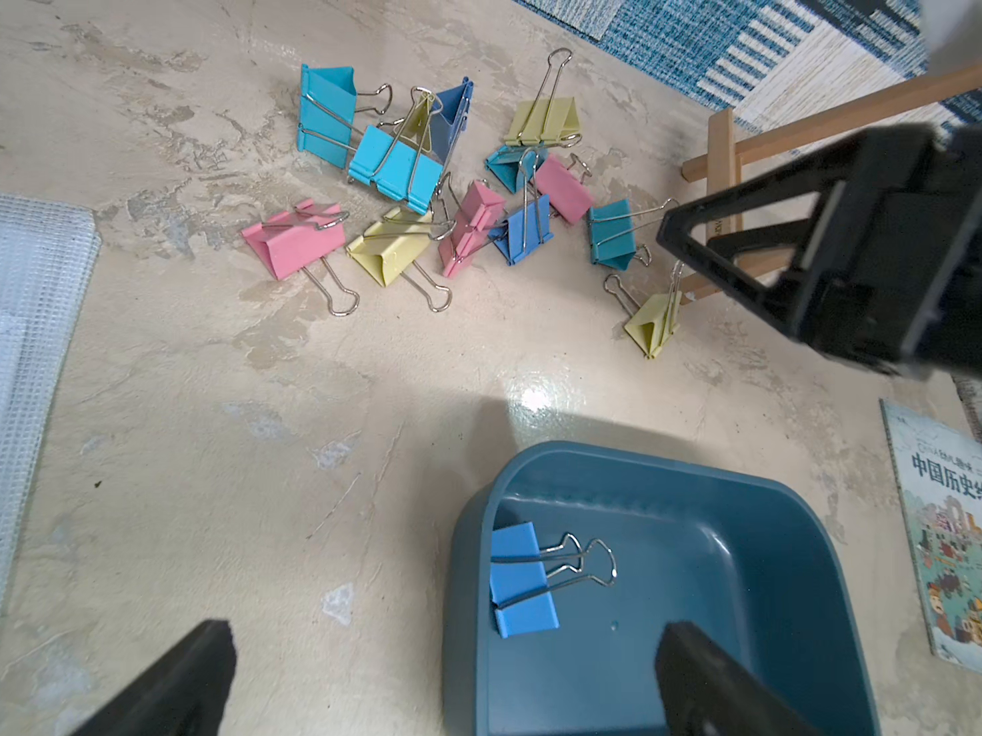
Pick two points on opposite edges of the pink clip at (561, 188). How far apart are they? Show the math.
Real size ≈ 5.0 cm
Endpoints: (539, 166), (585, 212)
Size in the image = √((585 − 539)² + (212 − 166)²) = 65 px
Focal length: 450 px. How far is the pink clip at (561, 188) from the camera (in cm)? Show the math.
Depth = focal length × real size / size in the image = 450 × 5.0 / 65 = 34.6 cm
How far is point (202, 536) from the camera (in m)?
0.20
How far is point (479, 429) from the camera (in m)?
0.28
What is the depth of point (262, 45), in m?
0.31
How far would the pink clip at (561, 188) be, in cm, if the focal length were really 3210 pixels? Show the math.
Depth = focal length × real size / size in the image = 3210 × 5.0 / 65 = 246.9 cm
